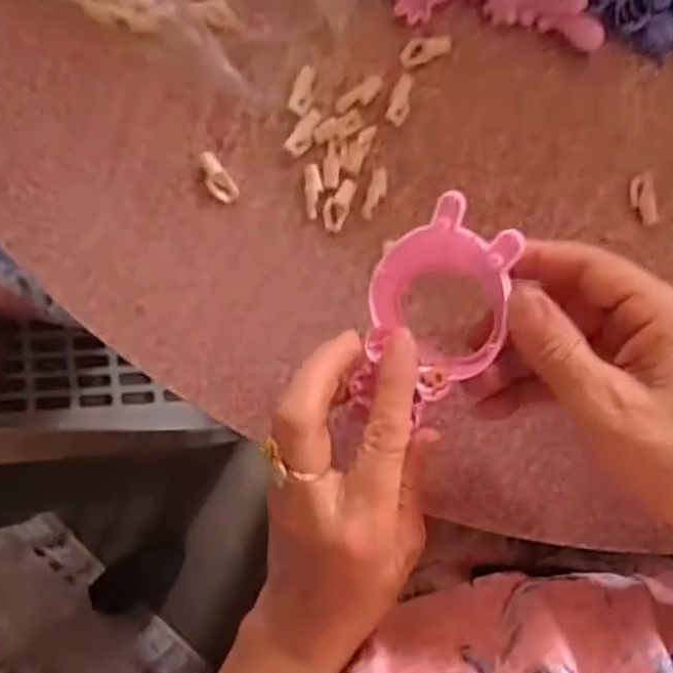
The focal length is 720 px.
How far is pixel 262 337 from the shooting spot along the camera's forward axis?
1.210ft

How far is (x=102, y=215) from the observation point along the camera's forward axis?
1.251ft

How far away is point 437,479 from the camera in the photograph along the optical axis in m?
0.352

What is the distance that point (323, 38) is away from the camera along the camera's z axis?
38.2cm

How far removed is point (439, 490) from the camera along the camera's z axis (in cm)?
35.1

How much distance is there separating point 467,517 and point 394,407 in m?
0.100

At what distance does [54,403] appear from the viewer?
1157 mm

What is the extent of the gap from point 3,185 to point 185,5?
0.122 meters

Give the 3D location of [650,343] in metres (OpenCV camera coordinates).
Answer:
(0.116, 0.003, 0.255)

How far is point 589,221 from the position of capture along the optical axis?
366mm

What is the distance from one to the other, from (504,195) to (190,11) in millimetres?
172

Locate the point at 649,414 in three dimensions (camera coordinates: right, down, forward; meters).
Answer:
(0.111, 0.028, 0.242)

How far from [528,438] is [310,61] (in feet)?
0.711

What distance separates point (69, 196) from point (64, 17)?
0.082 m

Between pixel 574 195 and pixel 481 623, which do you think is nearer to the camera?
pixel 481 623

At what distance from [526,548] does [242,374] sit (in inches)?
6.99

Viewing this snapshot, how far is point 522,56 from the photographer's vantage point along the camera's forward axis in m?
0.378

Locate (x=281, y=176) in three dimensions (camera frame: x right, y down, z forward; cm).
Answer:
(-2.5, -7.5, 37.7)

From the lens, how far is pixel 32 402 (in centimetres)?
115.0

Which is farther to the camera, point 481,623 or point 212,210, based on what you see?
point 212,210

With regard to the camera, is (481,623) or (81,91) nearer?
(481,623)
